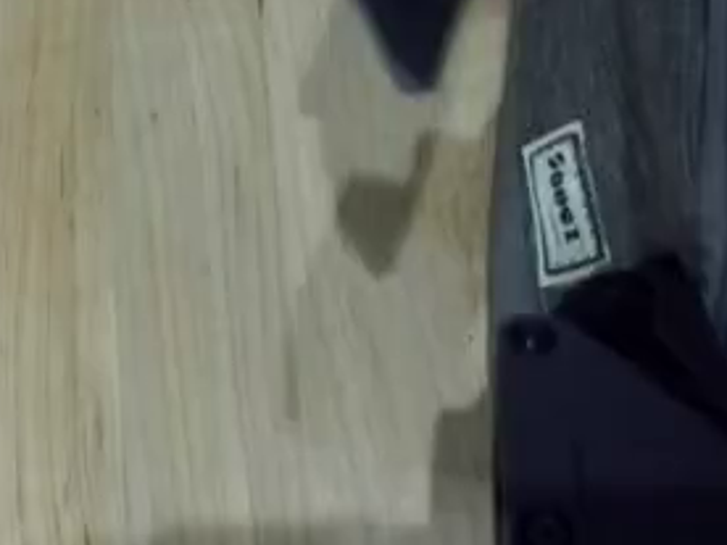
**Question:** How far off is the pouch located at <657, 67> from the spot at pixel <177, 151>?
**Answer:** About 146 millimetres

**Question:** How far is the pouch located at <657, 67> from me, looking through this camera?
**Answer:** About 197 millimetres

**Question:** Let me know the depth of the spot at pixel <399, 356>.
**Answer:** About 262 millimetres

